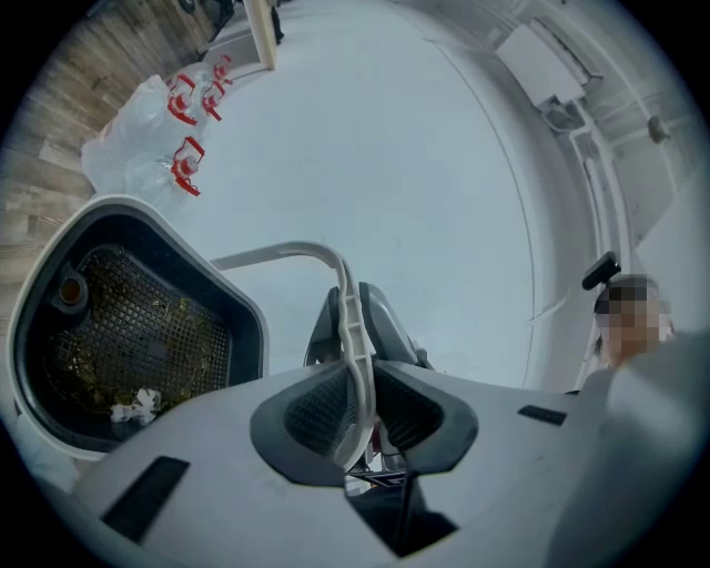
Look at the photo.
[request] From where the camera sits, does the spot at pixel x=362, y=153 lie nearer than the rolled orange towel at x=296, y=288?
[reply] can't see any rolled orange towel
[request] Locate a handle with one point.
[reply] x=353, y=333
